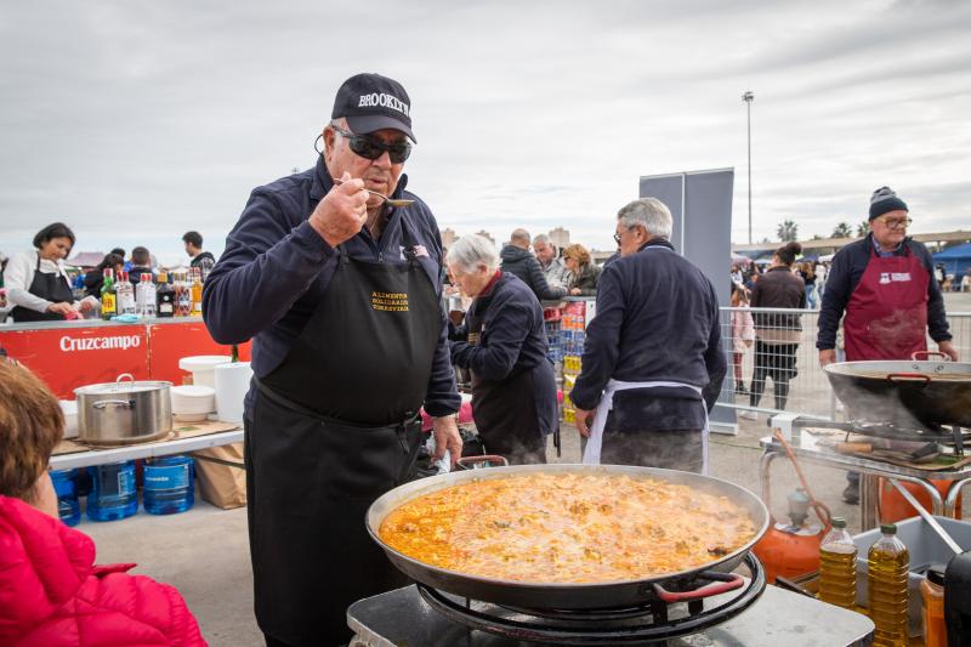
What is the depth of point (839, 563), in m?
2.13
